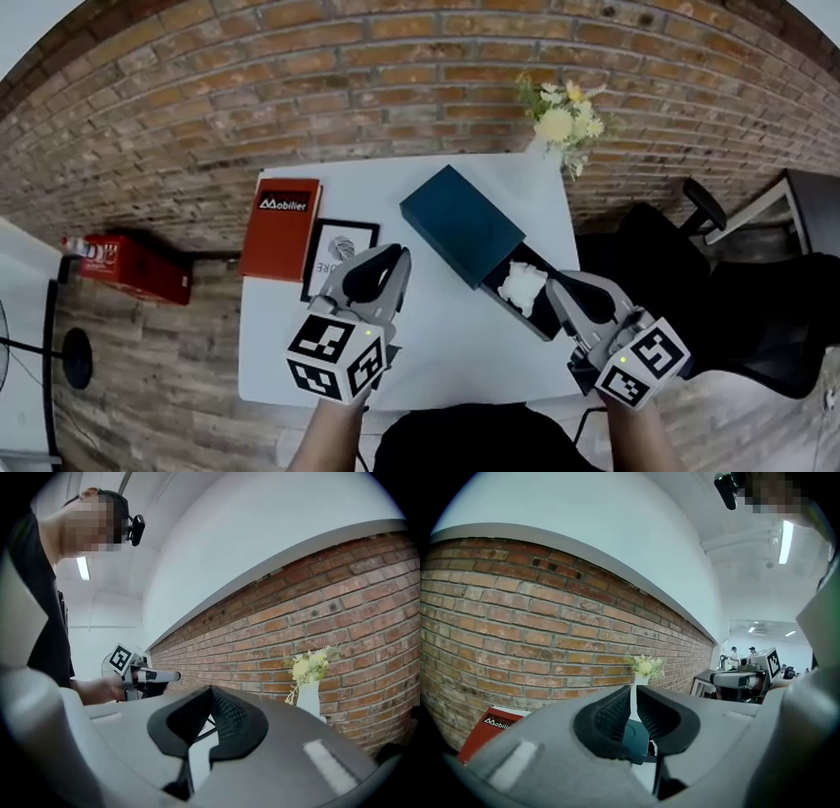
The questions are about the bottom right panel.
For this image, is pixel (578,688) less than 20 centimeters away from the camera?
nope
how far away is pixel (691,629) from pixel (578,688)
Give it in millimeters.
It comes to 1217 millimeters.
